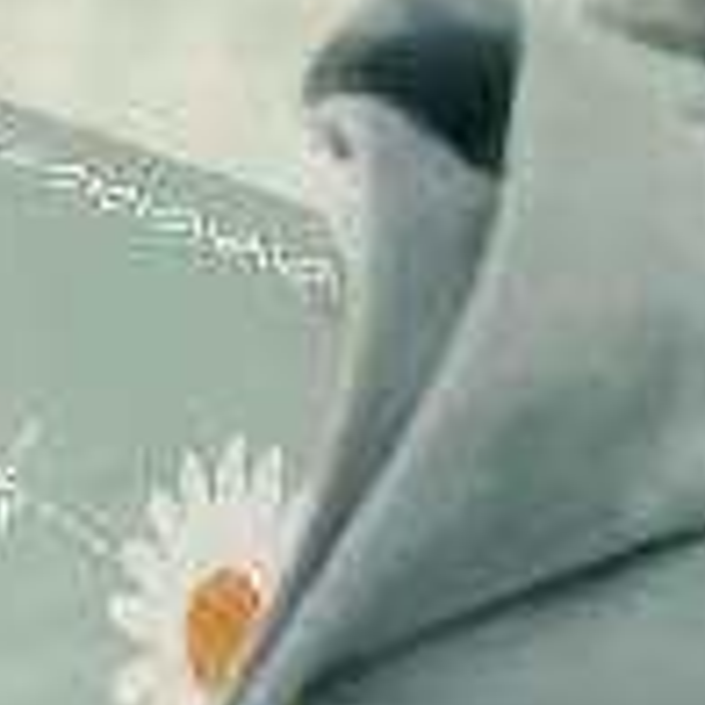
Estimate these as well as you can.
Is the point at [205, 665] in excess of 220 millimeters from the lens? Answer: Yep.
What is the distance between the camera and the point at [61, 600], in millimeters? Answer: 588 millimeters.
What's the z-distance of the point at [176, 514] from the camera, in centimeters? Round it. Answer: 55 centimeters.
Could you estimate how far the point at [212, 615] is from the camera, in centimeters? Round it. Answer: 53 centimeters.
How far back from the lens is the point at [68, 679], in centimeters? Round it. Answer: 58 centimeters.
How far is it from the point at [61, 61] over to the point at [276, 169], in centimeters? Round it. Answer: 14 centimeters.
